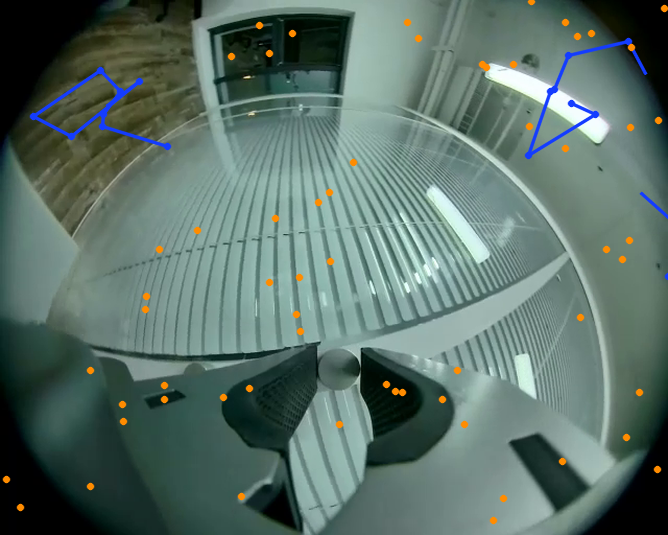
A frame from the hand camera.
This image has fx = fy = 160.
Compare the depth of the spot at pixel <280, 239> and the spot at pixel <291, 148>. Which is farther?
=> It would be the spot at pixel <291, 148>.
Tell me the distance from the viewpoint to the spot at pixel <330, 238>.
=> I'd estimate 20.4 cm.
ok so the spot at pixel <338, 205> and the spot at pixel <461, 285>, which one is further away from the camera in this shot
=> I think the spot at pixel <338, 205>.
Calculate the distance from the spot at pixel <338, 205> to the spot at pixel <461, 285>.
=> Best guess: 21.7 cm.
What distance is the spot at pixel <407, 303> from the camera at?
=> The spot at pixel <407, 303> sits about 16.6 cm away.
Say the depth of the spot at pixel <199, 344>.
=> Roughly 12.2 cm.
